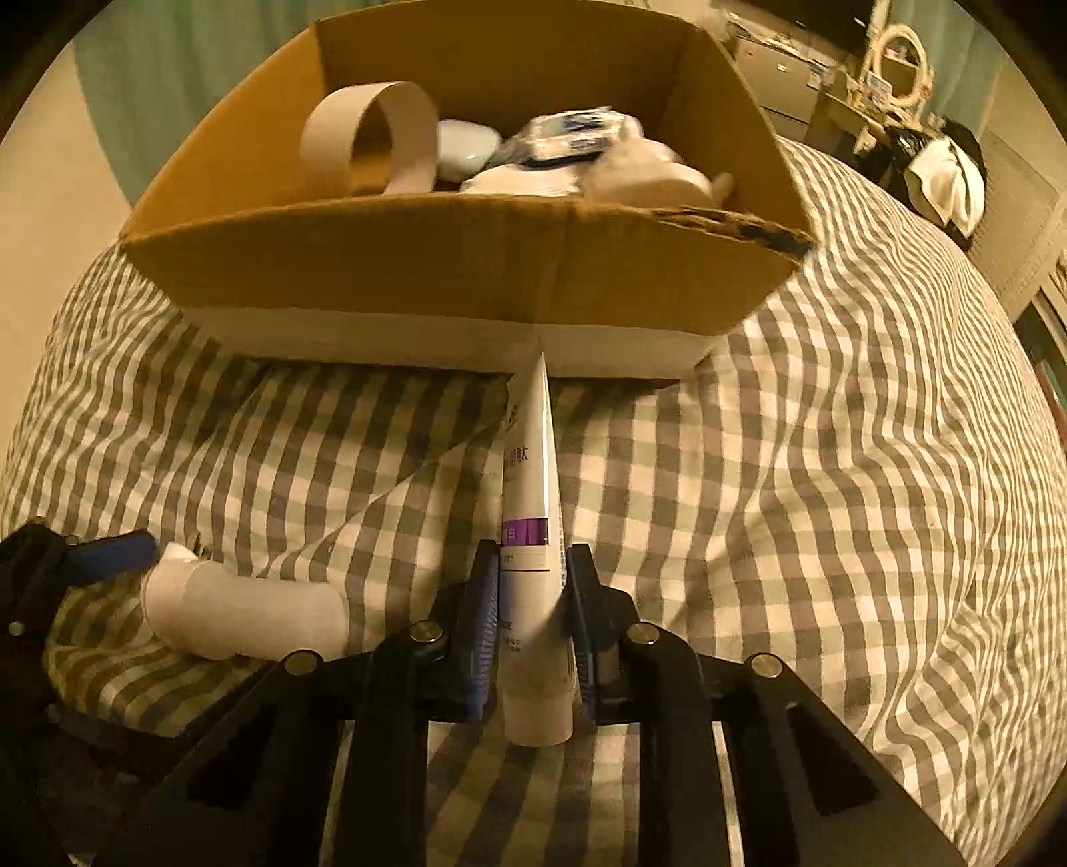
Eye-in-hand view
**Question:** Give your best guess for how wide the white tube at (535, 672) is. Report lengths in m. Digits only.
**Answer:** 0.015

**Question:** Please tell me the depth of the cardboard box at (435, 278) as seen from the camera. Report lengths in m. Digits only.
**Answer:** 0.092

